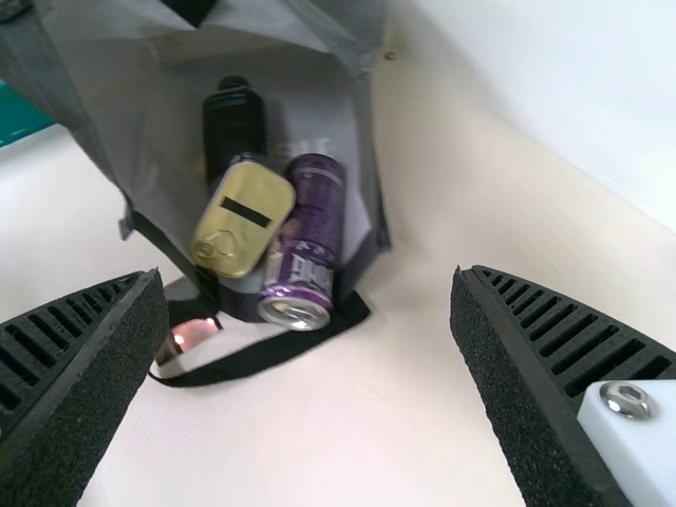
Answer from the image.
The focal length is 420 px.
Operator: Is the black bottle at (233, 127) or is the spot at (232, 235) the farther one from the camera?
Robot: black bottle at (233, 127)
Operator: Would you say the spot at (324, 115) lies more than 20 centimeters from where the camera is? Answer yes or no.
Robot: Yes
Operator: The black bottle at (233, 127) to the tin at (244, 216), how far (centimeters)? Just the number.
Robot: 11.5
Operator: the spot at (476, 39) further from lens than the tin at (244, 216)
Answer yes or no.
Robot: Yes
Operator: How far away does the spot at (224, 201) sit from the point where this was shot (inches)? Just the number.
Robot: 12.8
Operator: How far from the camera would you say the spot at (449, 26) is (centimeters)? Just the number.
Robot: 46.5
